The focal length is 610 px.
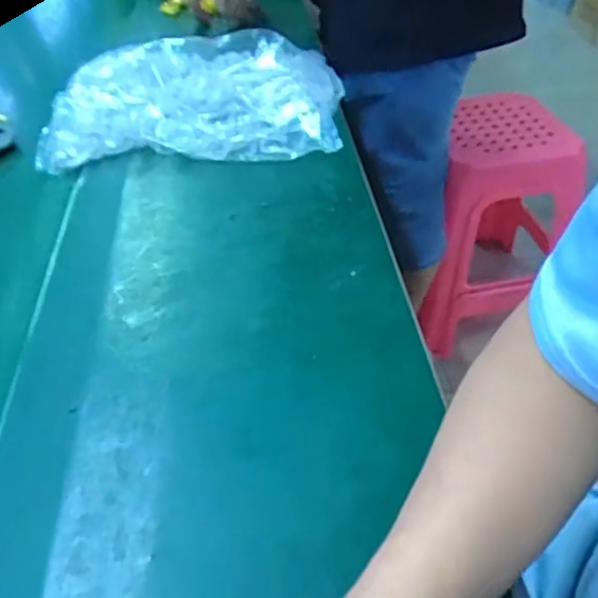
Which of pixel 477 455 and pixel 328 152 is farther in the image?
pixel 328 152

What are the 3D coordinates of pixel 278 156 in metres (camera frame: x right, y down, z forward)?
(-0.023, -0.159, 0.679)

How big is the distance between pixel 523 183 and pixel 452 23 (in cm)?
32.2

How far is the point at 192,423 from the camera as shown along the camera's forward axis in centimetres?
41.2

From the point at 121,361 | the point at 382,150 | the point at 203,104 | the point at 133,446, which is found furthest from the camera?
the point at 382,150

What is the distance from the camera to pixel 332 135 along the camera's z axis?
0.673 meters

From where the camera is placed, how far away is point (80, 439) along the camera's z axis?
402mm

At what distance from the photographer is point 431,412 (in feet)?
1.329

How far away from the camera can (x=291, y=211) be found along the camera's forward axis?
23.78 inches

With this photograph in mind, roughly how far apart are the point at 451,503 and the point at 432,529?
0.016 meters

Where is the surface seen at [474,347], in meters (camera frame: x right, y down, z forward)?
(0.383, 0.105, 1.325)

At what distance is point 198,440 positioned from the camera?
40.2cm

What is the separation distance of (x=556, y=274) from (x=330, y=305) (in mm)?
198

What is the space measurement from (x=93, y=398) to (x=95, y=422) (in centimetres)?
2.0

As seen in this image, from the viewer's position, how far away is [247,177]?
0.660m

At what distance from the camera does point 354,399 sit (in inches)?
16.59

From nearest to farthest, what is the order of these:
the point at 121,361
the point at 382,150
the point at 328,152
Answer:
the point at 121,361 → the point at 328,152 → the point at 382,150

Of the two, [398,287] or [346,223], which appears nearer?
[398,287]

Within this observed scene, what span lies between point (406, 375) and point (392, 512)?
106 mm

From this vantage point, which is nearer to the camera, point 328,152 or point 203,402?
point 203,402

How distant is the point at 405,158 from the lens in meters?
0.973

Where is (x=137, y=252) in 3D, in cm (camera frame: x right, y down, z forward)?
(-14.7, -4.2, 55.4)

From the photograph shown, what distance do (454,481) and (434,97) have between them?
73.8 cm
